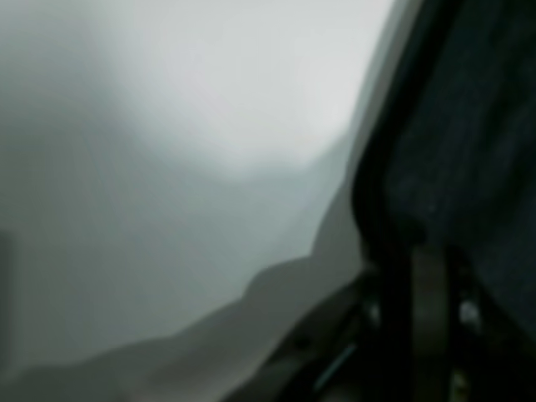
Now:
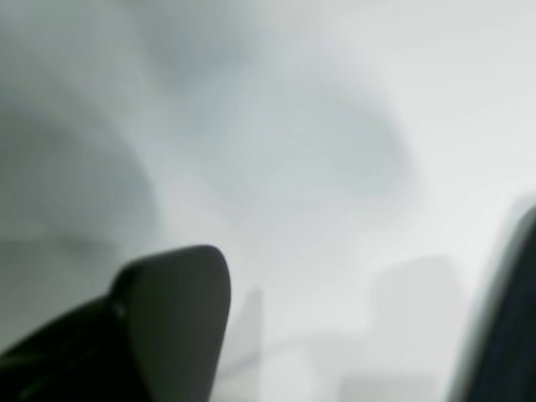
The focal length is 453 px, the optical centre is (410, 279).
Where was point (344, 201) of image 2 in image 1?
out of view
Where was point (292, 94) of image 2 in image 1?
out of view
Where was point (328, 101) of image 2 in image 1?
out of view
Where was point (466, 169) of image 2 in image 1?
out of view
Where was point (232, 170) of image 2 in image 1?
out of view
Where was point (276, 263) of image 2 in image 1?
out of view
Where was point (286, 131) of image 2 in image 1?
out of view
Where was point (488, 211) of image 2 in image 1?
out of view
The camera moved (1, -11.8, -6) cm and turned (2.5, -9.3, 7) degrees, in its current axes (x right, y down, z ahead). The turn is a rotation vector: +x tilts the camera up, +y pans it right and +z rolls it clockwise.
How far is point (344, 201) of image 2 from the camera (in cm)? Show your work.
In image 1: out of view, so can't triangulate
Estimated depth ≈ 16.4 cm
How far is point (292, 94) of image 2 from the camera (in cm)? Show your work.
In image 1: out of view, so can't triangulate
Estimated depth ≈ 16.3 cm
